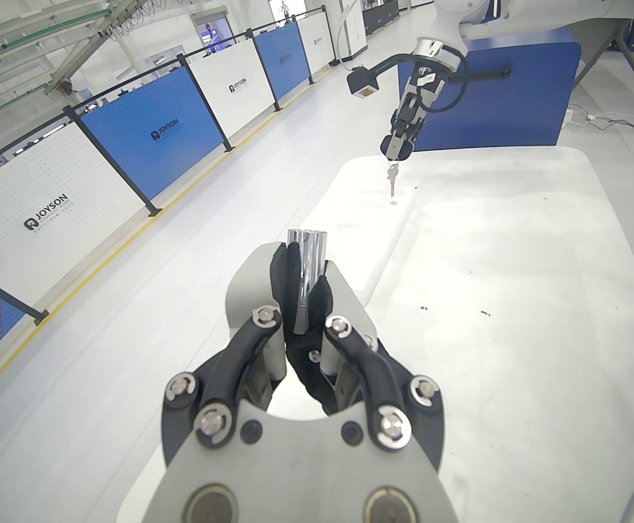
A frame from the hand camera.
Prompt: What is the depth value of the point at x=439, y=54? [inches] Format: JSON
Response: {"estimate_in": 12.8}

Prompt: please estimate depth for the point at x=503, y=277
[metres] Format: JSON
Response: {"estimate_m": 0.359}

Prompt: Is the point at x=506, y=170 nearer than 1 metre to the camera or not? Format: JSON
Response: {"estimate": true}

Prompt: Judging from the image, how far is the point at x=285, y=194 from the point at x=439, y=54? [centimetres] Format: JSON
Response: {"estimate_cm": 176.5}

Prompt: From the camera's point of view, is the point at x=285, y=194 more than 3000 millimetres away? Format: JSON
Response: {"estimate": false}

